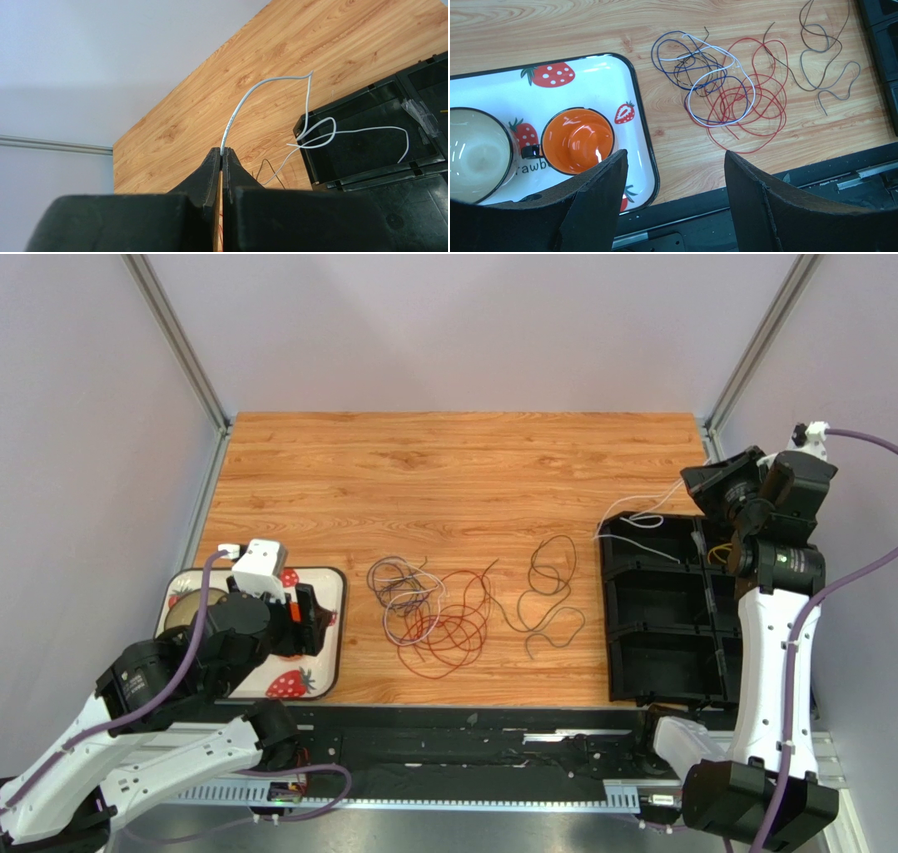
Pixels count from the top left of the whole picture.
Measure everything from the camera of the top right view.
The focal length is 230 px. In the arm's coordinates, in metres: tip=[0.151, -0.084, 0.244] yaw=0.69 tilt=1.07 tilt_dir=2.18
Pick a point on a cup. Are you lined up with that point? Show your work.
Cup: pixel (576, 140)
Going straight down, the gripper lands at: (656, 165)
Error right in the picture ≈ -0.125 m
Error up in the picture ≈ 0.036 m
Picture right, in the arm's axes = (cos(yaw), sin(yaw)) = (cos(0.69), sin(0.69)) = (0.771, 0.637)
Picture up, in the arm's axes = (-sin(yaw), cos(yaw)) = (-0.637, 0.771)
Move = error right × picture right + error up × picture up = -0.125 × (0.771, 0.637) + 0.036 × (-0.637, 0.771) = (-0.119, -0.052) m
New position = tip + move = (0.151, -0.084) + (-0.119, -0.052) = (0.032, -0.136) m
Length of the move = √((-0.119)² + (-0.052)²) = 0.130 m
Lined up (within 0.02 m)? 0.130 ≥ 0.02, so no
